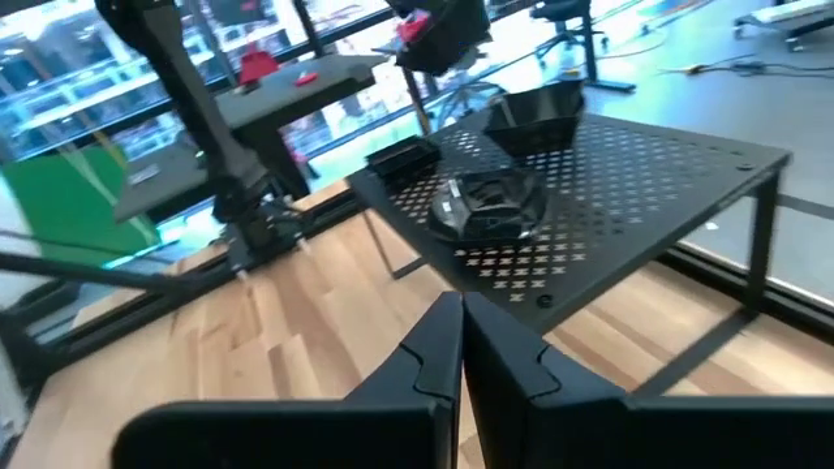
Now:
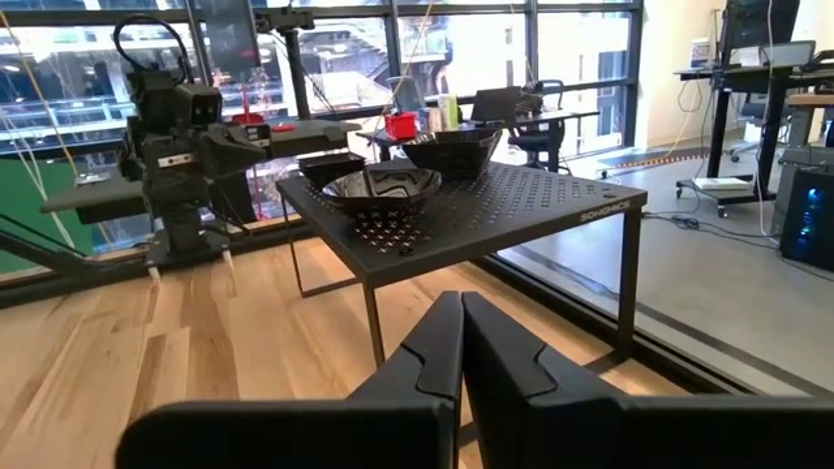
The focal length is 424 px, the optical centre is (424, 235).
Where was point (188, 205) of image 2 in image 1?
[253, 203]
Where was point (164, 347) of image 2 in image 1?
[285, 360]
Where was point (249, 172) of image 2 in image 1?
[285, 135]
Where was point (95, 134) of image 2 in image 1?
[117, 108]
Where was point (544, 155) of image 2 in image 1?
[573, 23]
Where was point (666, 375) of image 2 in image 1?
[806, 330]
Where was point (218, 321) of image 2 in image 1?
[322, 322]
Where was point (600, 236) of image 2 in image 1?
[650, 105]
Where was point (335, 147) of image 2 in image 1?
[364, 87]
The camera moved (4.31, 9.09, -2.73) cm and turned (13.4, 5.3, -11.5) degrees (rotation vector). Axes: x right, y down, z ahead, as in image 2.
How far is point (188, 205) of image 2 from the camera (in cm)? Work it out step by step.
Same point in image 1: (253, 203)
Lens distortion: small
Without the rotation = (253, 203) rotated by (-13.4, -5.3, 11.5) degrees = (206, 264)
Shift in y = 264 - 205 = 59 px
Pixels from centre = 264 - 235 = 29 px
Depth = (focal length × move down - pixels from centre × move ahead) / shift = (424 × 9.09 - 29 × (-2.73)) / 59 = (3854.16 - (-79.17)) / 59 = 3933.33 / 59 = 66.7 cm
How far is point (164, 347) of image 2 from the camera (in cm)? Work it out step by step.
Same point in image 1: (285, 360)
Lens distortion: small
Without the rotation = (285, 360) rotated by (-13.4, -5.3, 11.5) degrees = (187, 445)
Shift in y = 445 - 347 = 98 px
Pixels from centre = 445 - 235 = 210 px
Depth = (focal length × move down - pixels from centre × move ahead) / shift = (424 × 9.09 - 210 × (-2.73)) / 98 = (3854.16 - (-573.3)) / 98 = 4427.46 / 98 = 45.2 cm
